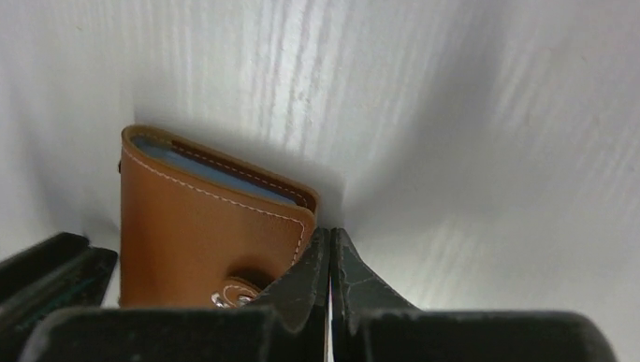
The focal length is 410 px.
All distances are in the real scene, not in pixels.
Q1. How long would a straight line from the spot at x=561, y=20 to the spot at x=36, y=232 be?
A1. about 23.0 centimetres

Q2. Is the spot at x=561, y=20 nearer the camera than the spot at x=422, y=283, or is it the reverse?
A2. the spot at x=561, y=20

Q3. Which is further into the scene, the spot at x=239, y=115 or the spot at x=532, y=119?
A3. the spot at x=239, y=115

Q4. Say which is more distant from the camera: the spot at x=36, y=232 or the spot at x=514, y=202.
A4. the spot at x=36, y=232

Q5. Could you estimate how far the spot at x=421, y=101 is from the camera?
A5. about 12.1 centimetres

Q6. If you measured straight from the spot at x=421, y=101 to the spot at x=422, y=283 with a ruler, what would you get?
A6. about 7.0 centimetres

